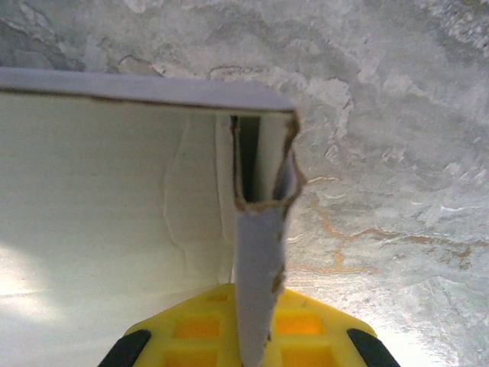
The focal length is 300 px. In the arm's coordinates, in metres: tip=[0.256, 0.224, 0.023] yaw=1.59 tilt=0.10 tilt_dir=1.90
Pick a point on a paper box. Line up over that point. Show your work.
Paper box: pixel (143, 183)
Where the gripper would land: (244, 269)
Gap right in the picture ≈ -0.029 m
Gap up in the picture ≈ 0.036 m
Picture right, in the arm's axes = (cos(yaw), sin(yaw)) = (cos(1.59), sin(1.59)) = (-0.019, 1.000)
Picture up, in the arm's axes = (-sin(yaw), cos(yaw)) = (-1.000, -0.019)
Move = gap right × picture right + gap up × picture up = -0.029 × (-0.019, 1.000) + 0.036 × (-1.000, -0.019) = (-0.035, -0.030) m
Target = tip + move = (0.256, 0.224) + (-0.035, -0.030) = (0.221, 0.194) m
Length of the move = √((-0.035)² + (-0.030)²) = 0.046 m
Lined up already (within 0.02 m)? 0.046 ≥ 0.02, so no
